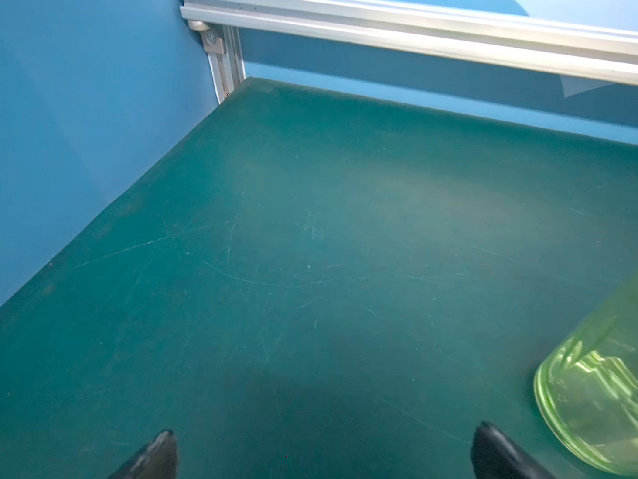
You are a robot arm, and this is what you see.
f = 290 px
Q1. If you measured straight from the spot at [84, 152] to the spot at [225, 356] with a ruler, what would you get in m?
A1. ~0.201 m

Q2. I'd like the distance from the camera to the spot at [306, 377]. Report lengths in m.
A2. ~0.161 m

Q3. Depth-wise, which is further back, the spot at [0, 373] or the spot at [84, 152]?
A3. The spot at [84, 152]

